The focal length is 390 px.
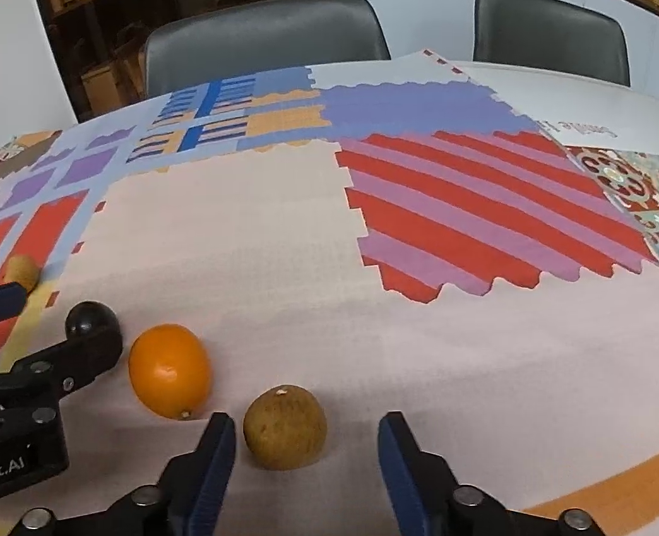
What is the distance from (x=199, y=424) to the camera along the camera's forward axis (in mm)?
134

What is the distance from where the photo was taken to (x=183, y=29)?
1.592 ft

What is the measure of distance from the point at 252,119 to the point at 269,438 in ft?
1.040

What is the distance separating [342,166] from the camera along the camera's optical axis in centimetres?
26.5

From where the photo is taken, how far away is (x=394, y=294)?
17.5 cm

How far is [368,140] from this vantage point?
29.4 centimetres

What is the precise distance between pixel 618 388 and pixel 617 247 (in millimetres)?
103

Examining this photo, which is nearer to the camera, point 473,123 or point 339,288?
point 339,288

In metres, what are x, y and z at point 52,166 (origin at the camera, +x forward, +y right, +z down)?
(0.363, -0.319, -0.131)

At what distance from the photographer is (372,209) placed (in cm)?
22.4

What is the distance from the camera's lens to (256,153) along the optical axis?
0.293 metres

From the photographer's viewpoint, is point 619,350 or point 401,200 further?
point 401,200

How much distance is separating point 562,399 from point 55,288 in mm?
278

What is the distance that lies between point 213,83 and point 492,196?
1.346ft

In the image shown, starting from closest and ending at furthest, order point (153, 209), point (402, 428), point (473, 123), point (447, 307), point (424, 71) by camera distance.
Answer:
point (402, 428)
point (447, 307)
point (153, 209)
point (473, 123)
point (424, 71)

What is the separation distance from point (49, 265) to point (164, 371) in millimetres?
170

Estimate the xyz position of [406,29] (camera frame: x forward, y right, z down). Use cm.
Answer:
(88.9, 21.2, -64.4)

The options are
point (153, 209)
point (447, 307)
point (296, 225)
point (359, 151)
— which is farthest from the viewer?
point (359, 151)

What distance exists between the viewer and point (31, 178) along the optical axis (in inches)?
13.94

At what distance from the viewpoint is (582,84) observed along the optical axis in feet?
1.525

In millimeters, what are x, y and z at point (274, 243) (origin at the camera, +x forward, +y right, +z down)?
(208, -29, -13)

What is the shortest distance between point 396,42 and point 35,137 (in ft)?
4.361

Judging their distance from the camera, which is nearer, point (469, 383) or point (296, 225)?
point (469, 383)
